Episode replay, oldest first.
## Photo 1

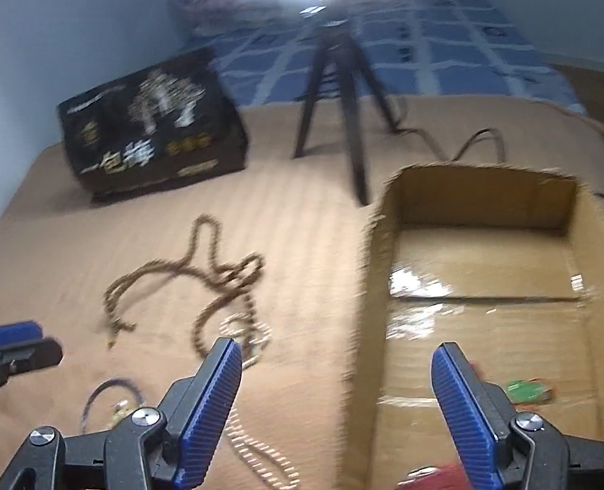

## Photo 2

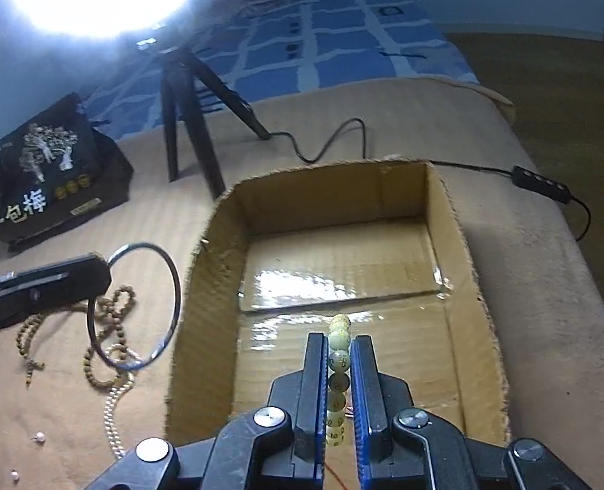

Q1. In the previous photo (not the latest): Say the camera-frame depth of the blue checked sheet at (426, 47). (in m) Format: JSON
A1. {"estimate_m": 0.679}

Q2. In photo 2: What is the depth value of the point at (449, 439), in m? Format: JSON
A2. {"estimate_m": 0.069}

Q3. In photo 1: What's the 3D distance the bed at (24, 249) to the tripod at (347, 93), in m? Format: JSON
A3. {"estimate_m": 0.504}

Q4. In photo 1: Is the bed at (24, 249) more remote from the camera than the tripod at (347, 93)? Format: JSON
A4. {"estimate": true}

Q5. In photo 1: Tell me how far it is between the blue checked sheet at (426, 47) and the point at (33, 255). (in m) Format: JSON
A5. {"estimate_m": 0.809}

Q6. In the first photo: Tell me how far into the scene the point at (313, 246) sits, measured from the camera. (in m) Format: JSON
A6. {"estimate_m": 0.345}

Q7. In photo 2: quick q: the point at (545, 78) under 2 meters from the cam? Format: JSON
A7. {"estimate": true}

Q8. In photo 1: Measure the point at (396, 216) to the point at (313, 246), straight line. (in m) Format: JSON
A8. {"estimate_m": 0.082}

